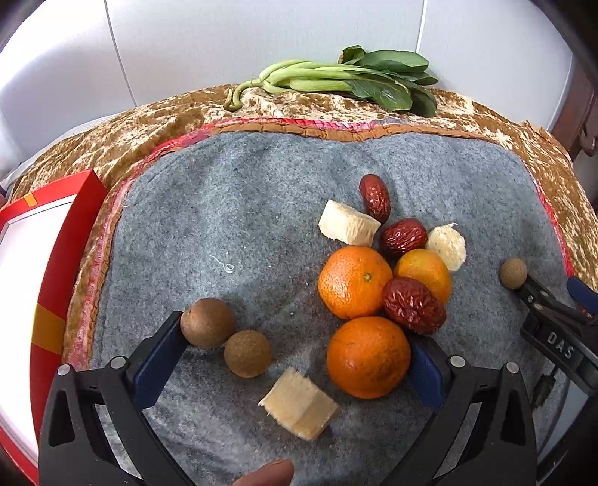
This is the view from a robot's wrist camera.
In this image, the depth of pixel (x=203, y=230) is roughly 12.1 centimeters.
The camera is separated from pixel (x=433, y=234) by 10.4 centimeters.
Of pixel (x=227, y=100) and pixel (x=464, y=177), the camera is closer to pixel (x=464, y=177).
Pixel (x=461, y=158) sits 14.1 centimeters from the camera.
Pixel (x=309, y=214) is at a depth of 12.5 centimeters.
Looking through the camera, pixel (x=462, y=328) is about 9.0 centimeters away.
